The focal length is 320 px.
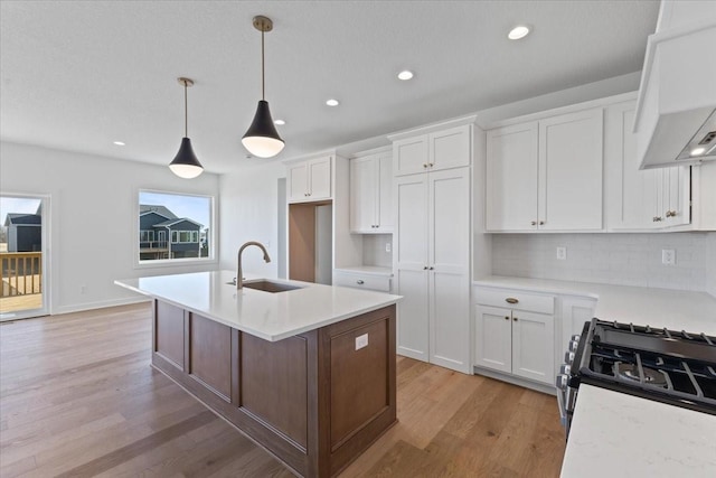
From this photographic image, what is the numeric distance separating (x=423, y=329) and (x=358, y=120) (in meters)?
2.49

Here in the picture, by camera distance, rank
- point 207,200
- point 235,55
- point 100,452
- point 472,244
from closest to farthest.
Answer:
1. point 100,452
2. point 235,55
3. point 472,244
4. point 207,200

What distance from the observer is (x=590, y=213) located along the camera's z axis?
8.48ft

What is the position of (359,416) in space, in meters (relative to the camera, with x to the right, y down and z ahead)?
(0.01, 1.09, 1.96)

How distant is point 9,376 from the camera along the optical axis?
2979 mm

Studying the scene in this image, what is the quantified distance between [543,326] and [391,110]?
101 inches

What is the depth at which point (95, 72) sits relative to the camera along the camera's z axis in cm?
269

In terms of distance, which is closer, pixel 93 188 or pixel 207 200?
pixel 93 188

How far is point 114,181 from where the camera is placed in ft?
18.6

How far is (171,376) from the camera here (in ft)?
9.50

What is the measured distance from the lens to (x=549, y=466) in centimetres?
181

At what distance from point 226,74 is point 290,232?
2.36 meters

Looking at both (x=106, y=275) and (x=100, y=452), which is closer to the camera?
(x=100, y=452)

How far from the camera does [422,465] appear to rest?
184cm

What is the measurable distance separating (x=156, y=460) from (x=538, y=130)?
371 centimetres

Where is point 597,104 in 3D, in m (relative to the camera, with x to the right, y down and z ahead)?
(1.90, -1.06, 2.52)

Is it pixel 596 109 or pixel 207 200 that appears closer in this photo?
pixel 596 109

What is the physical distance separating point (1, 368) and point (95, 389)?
1.33 m

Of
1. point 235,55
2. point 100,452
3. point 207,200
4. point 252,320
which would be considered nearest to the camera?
point 252,320

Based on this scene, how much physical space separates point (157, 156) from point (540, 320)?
20.0 feet

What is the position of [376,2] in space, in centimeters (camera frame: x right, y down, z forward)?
(11, -140, 189)

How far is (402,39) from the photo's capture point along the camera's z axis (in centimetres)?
224

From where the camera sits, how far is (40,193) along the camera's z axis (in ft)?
16.3
